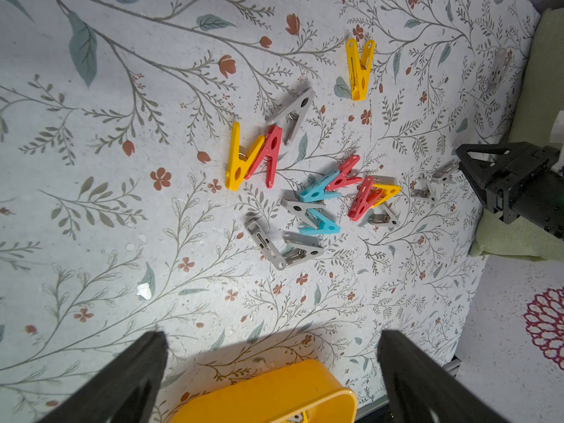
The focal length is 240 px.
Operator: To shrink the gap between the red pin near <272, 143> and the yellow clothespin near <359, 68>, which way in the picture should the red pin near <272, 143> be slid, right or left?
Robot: right
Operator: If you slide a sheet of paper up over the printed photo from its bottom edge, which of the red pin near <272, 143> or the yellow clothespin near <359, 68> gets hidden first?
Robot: the red pin
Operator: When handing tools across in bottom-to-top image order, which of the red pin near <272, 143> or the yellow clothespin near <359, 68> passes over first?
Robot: the red pin
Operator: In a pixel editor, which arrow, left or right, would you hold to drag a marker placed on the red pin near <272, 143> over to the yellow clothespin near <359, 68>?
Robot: right
